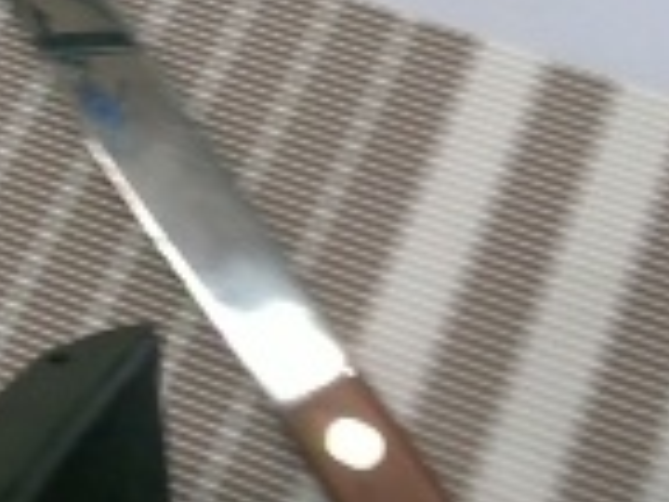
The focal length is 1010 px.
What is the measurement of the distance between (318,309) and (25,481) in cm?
7.9

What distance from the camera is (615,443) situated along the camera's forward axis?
0.448 ft

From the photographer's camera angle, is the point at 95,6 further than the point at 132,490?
Yes

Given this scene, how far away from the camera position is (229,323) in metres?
0.146

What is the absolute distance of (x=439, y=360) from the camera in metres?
0.144

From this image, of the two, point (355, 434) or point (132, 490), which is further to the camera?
point (355, 434)

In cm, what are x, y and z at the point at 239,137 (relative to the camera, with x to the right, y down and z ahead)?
(-1.4, -1.7, 16.0)

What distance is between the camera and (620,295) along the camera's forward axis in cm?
14.4

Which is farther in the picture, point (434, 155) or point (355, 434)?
point (434, 155)

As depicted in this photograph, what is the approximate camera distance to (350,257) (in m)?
0.151

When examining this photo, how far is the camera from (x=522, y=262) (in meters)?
0.147

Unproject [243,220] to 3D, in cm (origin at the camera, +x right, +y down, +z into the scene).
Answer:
(-1.3, -0.4, 15.4)

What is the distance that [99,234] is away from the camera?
0.157 metres

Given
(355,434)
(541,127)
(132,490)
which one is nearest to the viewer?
(132,490)

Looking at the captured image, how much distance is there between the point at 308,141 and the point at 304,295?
0.084 ft

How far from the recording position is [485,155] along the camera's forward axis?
154 millimetres

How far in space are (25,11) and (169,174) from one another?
0.039 metres

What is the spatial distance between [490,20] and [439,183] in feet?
0.096

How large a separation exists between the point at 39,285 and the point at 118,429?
0.076 metres

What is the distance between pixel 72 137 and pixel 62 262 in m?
0.021

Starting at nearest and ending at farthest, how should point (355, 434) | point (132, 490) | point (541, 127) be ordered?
point (132, 490)
point (355, 434)
point (541, 127)

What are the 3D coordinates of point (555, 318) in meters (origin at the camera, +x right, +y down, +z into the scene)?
(0.032, 0.010, 0.144)

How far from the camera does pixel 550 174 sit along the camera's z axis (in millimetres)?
152
